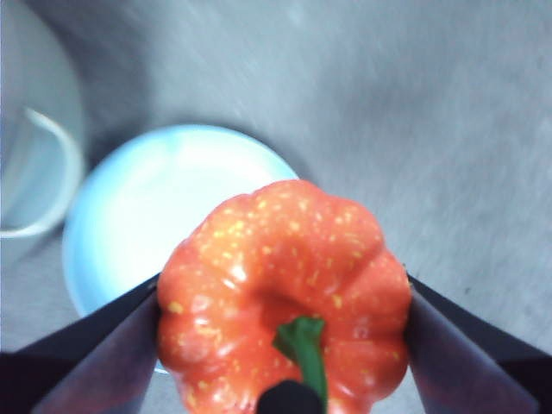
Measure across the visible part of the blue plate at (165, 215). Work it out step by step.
Real span ≈ 17.6 cm
Opposite edges: (63, 262), (247, 135)
Span in the image = √((247 − 63)² + (262 − 135)²) = 224 px
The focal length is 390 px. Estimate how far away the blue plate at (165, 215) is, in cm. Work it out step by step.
Distance from the camera = focal length × real span ÷ span in the image = 390 × 17.6 ÷ 224 = 30.6 cm
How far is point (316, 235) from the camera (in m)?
0.104
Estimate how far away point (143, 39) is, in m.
0.336
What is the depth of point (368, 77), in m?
0.367
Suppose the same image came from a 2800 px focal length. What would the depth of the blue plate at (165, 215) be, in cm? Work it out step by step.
Distance from the camera = focal length × real span ÷ span in the image = 2800 × 17.6 ÷ 224 = 220.0 cm
